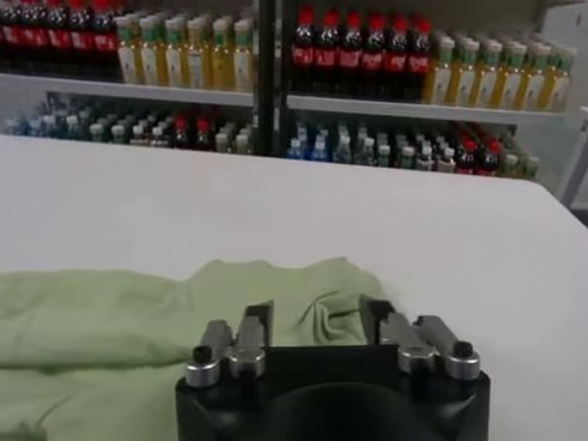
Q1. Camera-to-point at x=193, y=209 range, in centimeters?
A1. approx. 47.5 centimeters

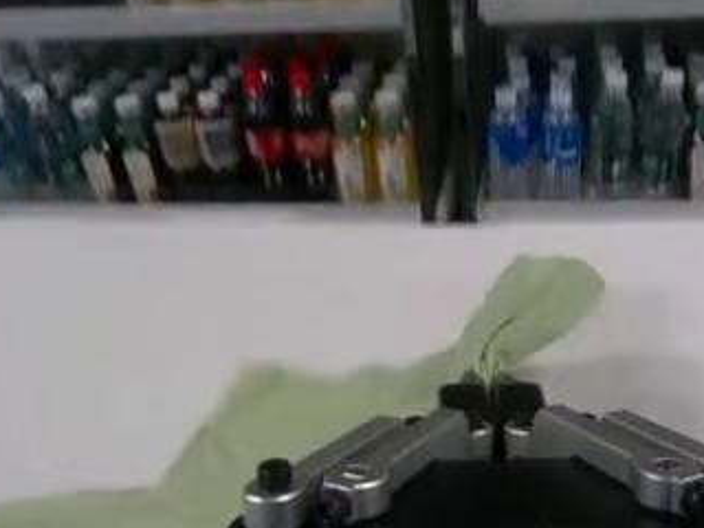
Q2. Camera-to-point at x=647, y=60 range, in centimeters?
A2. approx. 105.5 centimeters

